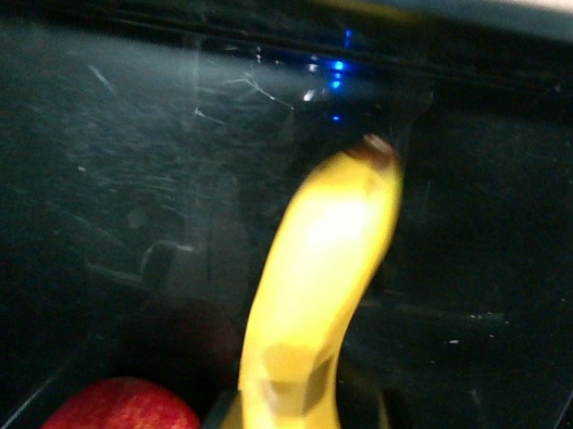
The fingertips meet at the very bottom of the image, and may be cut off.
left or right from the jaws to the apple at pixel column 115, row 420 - Left
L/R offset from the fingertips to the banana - 0.9 cm to the right
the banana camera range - 12.9 cm
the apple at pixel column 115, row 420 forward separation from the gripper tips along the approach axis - 0.8 cm
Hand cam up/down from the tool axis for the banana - Up
